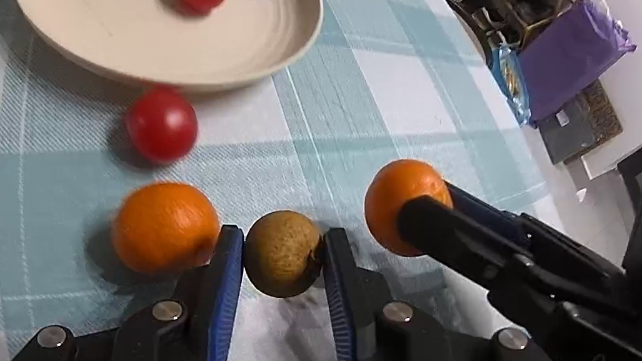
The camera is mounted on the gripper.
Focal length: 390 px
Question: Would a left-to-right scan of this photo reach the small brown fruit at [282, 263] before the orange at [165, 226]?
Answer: no

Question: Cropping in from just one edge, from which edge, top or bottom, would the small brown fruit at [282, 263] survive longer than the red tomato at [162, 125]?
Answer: top

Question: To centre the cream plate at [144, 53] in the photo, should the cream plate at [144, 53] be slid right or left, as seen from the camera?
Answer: right

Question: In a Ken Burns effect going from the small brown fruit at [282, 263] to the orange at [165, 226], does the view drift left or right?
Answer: left

